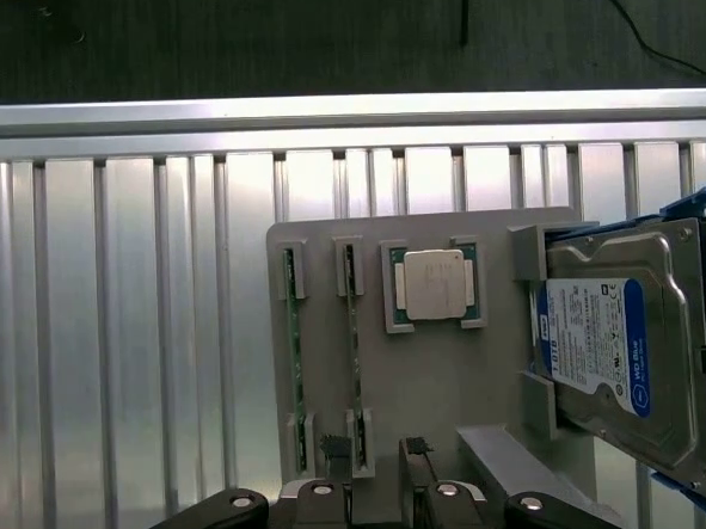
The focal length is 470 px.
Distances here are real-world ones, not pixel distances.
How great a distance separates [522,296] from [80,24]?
1.311 metres

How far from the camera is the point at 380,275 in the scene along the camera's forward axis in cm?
30.5

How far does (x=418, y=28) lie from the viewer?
1.196 meters

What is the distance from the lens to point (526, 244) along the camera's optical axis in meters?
0.289

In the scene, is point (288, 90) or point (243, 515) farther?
point (288, 90)

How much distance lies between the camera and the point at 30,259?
0.307 meters

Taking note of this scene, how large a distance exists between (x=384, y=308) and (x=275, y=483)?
0.135 meters

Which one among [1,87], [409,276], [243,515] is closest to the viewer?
[243,515]

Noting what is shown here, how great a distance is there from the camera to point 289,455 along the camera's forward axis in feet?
0.935

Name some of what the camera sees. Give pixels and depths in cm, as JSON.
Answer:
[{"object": "processor chip", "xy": [436, 282], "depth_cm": 29.4}, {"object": "blue-labelled hard drive", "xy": [609, 355], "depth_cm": 21.7}, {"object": "grey holder tray", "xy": [448, 389], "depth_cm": 30.5}]

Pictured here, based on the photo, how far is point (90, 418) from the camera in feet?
0.994

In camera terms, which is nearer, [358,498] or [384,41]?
[358,498]

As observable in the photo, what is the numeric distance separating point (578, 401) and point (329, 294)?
0.157 metres

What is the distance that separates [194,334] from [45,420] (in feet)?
0.367

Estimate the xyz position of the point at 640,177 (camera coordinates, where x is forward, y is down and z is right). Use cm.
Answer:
(32.4, -6.0, 19.9)

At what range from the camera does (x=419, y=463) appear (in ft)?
0.399

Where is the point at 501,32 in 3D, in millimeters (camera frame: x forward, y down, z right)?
(1209, -593, 379)

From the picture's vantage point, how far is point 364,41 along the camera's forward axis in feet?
3.890
